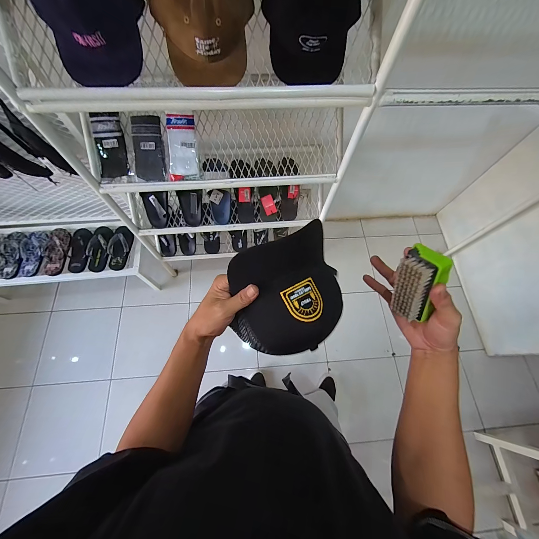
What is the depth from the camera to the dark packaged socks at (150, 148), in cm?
78.8
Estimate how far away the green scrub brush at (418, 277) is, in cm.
31.9
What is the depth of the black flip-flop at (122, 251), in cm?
126.9
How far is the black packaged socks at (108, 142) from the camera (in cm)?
77.8
